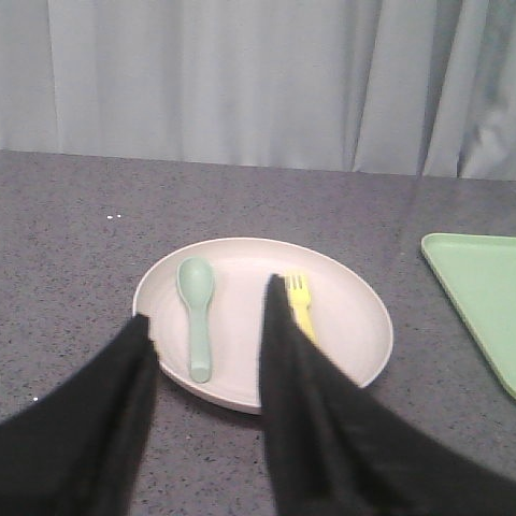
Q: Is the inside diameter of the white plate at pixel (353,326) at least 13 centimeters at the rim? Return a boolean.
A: True
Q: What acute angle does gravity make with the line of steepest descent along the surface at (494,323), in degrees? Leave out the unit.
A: 89
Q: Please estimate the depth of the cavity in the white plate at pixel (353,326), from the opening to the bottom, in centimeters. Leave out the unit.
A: 3
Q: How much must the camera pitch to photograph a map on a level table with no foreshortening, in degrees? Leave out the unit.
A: 57
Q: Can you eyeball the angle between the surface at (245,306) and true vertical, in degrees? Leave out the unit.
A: 85
